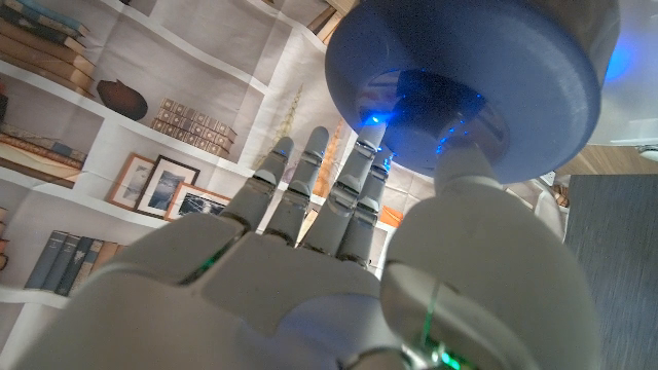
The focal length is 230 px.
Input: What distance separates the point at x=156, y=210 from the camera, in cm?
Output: Approx. 42.2 centimeters
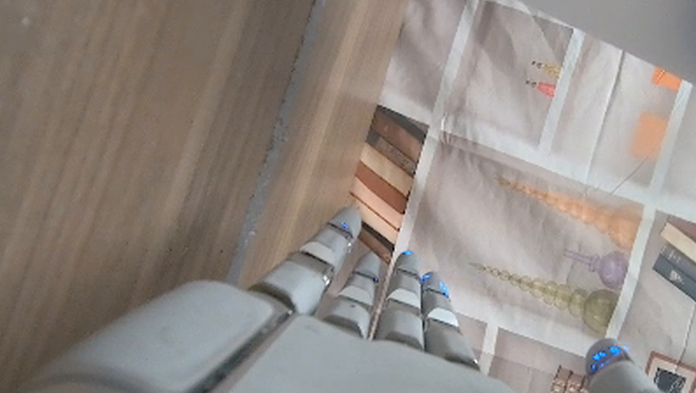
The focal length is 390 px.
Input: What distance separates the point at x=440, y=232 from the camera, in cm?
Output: Approx. 51.1 centimeters
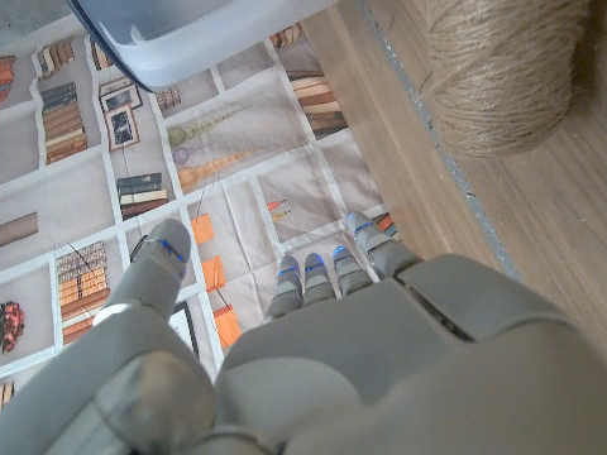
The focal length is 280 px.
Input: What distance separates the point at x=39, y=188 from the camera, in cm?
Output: Approx. 66.6 centimeters
